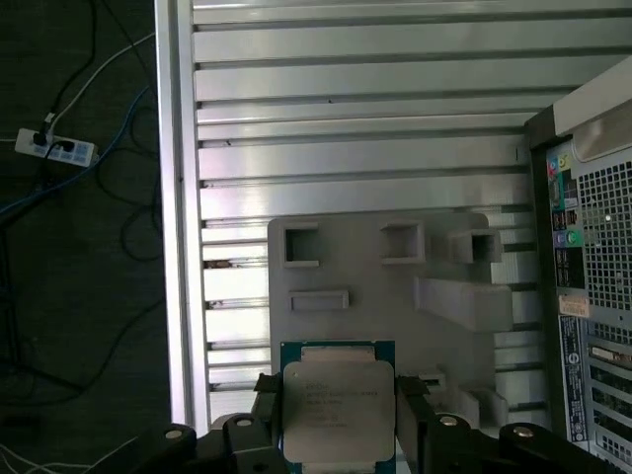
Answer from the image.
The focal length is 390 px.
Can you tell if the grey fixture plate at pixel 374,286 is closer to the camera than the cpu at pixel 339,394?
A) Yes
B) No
B
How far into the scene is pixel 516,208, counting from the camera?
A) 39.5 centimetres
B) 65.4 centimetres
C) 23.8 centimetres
A
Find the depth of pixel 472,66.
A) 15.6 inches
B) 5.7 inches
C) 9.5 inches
A
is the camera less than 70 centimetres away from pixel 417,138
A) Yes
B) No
A
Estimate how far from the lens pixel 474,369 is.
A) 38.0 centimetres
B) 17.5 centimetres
A
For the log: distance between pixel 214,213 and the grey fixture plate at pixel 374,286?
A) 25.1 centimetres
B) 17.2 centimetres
B
